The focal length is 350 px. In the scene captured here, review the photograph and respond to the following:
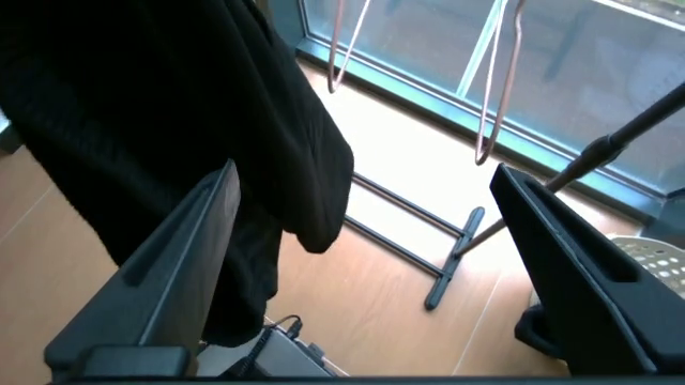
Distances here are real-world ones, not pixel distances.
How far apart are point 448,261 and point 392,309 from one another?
0.825ft

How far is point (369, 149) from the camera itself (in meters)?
1.342

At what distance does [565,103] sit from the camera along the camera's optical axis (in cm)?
106.6

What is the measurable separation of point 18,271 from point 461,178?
170.3 cm

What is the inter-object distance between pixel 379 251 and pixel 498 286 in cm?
41.1

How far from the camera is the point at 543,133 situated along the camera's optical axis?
1241mm

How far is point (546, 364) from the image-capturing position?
1.081 meters

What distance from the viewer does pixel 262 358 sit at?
90.4 centimetres

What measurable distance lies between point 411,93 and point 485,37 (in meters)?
0.373

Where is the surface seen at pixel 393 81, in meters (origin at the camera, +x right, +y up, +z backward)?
(0.210, 0.445, -1.379)

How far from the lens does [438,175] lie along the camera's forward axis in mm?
1287

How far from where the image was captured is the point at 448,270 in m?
1.154

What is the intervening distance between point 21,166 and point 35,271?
468 millimetres

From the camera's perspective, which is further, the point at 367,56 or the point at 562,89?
the point at 367,56

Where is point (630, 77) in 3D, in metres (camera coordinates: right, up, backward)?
(0.745, 0.298, -0.880)

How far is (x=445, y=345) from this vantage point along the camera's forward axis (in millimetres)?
1103

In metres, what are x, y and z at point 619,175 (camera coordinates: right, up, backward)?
(0.968, 0.061, -1.192)

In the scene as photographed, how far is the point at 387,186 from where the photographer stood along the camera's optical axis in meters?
1.292

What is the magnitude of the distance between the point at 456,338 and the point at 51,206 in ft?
5.263
